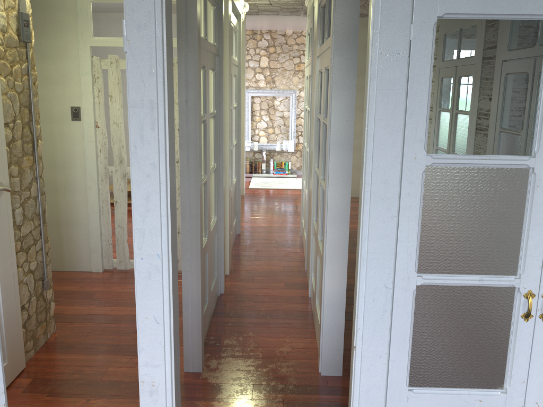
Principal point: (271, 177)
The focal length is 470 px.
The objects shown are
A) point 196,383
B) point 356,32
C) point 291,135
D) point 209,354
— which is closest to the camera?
point 356,32

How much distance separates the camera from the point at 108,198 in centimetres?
459

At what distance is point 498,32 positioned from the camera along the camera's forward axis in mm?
1517

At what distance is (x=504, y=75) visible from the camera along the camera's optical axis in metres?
1.54

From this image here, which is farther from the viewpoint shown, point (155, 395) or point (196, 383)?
point (196, 383)

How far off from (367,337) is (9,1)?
281 cm

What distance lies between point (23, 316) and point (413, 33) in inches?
116

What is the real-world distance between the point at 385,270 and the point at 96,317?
289 centimetres

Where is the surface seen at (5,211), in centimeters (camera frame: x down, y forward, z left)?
(20, 281, 159)

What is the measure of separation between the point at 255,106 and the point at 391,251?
8481 millimetres

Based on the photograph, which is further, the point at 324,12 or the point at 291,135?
the point at 291,135

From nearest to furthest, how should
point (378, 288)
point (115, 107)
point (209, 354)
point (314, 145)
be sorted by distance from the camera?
1. point (378, 288)
2. point (209, 354)
3. point (314, 145)
4. point (115, 107)

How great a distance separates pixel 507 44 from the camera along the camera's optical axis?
152 cm

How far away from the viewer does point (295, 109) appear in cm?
983

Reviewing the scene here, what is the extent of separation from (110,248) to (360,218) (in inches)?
143

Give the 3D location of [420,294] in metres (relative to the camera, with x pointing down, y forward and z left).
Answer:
(0.42, 1.69, -0.54)

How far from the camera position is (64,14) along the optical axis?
4.24 metres

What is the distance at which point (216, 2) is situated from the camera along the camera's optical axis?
12.1 ft

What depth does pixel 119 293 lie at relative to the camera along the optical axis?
4.20 metres

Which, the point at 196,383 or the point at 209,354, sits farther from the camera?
the point at 209,354

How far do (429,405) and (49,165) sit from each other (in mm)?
3989

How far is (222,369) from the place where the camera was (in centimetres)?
310

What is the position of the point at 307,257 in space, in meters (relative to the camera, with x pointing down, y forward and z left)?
(0.80, 4.70, -0.36)
